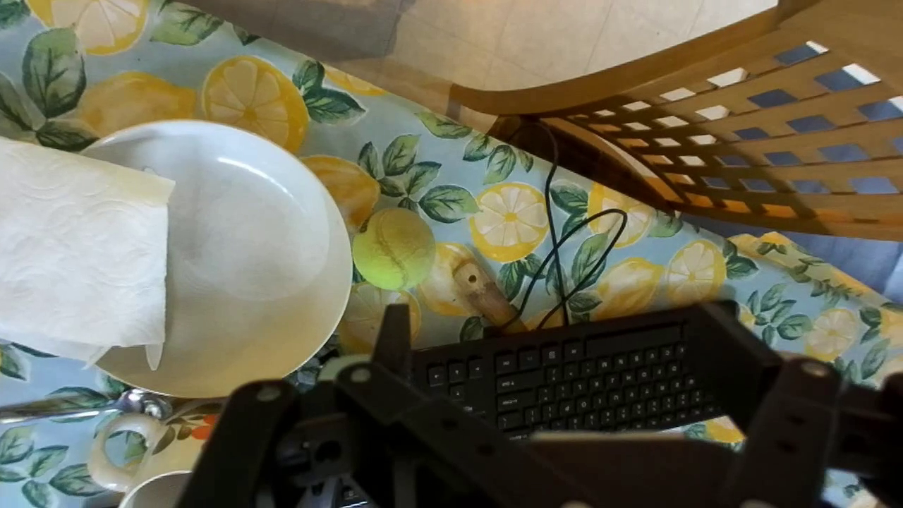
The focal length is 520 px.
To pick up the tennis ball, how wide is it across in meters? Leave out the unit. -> 0.072
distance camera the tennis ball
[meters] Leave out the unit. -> 0.453
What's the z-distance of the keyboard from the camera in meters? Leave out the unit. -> 0.518
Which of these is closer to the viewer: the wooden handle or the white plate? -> white plate
